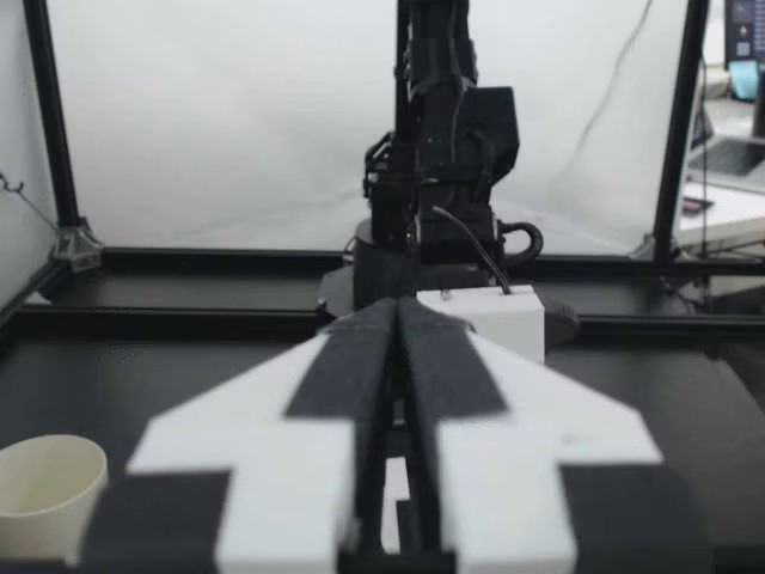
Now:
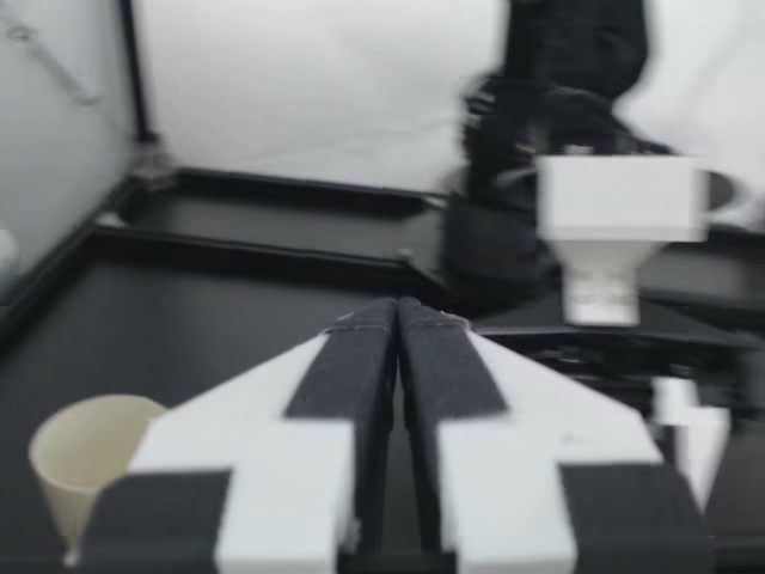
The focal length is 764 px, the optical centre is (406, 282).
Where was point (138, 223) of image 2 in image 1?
[62, 301]
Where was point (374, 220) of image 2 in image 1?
[293, 280]
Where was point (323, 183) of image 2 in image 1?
[242, 251]
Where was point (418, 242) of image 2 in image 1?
[335, 292]
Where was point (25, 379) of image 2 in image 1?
out of view
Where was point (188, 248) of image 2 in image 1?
[115, 317]
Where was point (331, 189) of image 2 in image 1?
[250, 256]
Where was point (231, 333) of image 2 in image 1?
[161, 387]
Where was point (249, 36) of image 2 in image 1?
[161, 122]
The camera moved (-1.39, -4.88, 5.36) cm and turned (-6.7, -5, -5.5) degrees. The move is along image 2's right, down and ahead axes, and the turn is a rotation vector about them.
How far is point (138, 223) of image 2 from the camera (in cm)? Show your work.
Match in image 1: (62, 301)
Lens distortion: small
Without the rotation = (62, 301) rotated by (6.7, 5, 5.5) degrees = (141, 183)
Parallax in y = 183 - 223 = -40 px
Pixels from centre = 183 - 282 = -99 px
Depth = (focal length * move down - pixels from centre * move ahead) / parallax = (764 * (-4.88) - (-99) * 5.36) / (-40) = (-3728.32 - (-530.64)) / (-40) = -3197.68 / (-40) = 79.9 cm
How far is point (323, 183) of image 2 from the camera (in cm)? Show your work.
Match in image 1: (242, 251)
Lens distortion: small
Without the rotation = (242, 251) rotated by (6.7, 5, 5.5) degrees = (317, 149)
Parallax in y = 149 - 183 = -34 px
Pixels from centre = 149 - 282 = -133 px
Depth = (focal length * move down - pixels from centre * move ahead) / parallax = (764 * (-4.88) - (-133) * 5.36) / (-34) = (-3728.32 - (-712.88)) / (-34) = -3015.44 / (-34) = 88.7 cm
